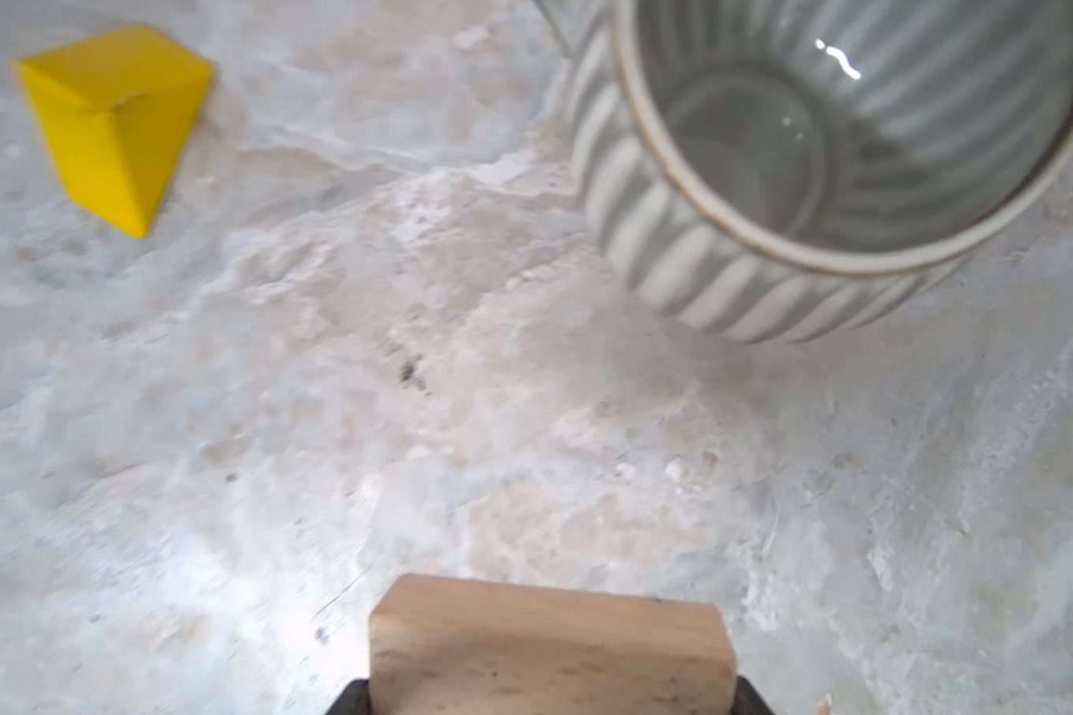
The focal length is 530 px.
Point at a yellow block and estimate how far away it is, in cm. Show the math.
Pixel: (118, 88)
Edge pixels: (65, 188), (134, 26)
Size in the image = sqrt((134 - 65)**2 + (188 - 26)**2) = 176 px
Real size ~ 5.2 cm
Depth = focal length * real size / size in the image = 530 * 5.2 / 176 = 15.7 cm
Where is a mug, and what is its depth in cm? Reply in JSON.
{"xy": [835, 75], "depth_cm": 14.9}
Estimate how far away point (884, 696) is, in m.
0.180
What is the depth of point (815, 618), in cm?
17.9
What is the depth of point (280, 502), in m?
0.182
